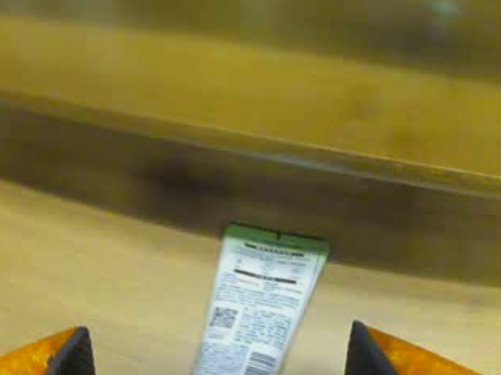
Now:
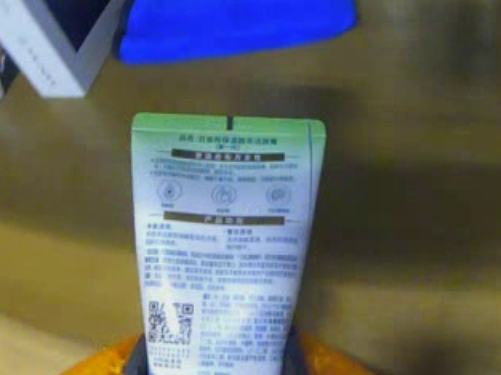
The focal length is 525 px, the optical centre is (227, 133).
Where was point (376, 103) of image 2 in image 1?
out of view
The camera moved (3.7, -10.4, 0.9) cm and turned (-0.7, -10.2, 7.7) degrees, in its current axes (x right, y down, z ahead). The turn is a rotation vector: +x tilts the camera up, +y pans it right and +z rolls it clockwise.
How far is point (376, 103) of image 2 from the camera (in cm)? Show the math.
In image 1: out of view, so can't triangulate
Depth ≈ 22.1 cm
